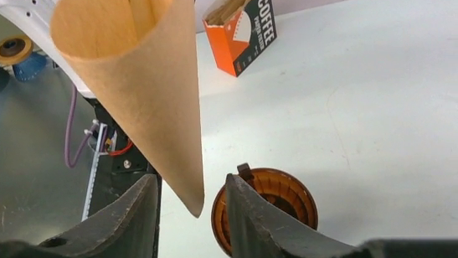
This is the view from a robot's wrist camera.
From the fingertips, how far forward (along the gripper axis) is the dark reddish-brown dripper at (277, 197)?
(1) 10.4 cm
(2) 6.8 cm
1
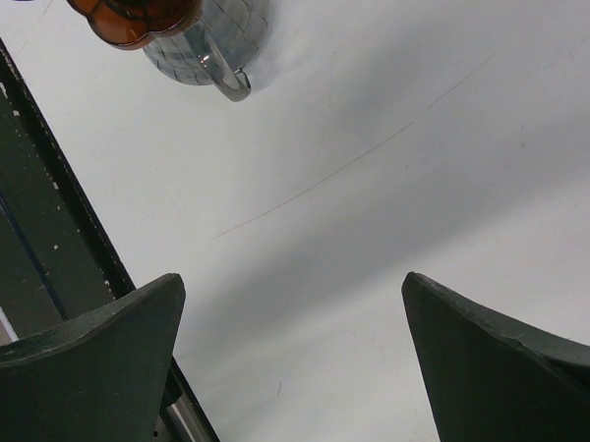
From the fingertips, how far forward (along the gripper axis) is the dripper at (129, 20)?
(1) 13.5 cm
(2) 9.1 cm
1
